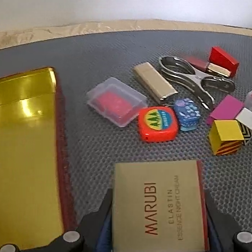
### is the camera less than 200 mm away from pixel (242, 97)
No.

### depth of the gold MARUBI cream box seen at (157, 207)
(in millimeters)
87

### Which has the larger depth value, pixel (31, 30) or pixel (88, 188)?
pixel (31, 30)

### what depth is pixel (66, 119) at
(in millimeters)
308

### please estimate depth for pixel (163, 230)
(in millimeters)
81

### Is pixel (79, 183) out past 400 mm from the camera?
No.

### Under 290 mm from the camera, pixel (237, 15)?
No.

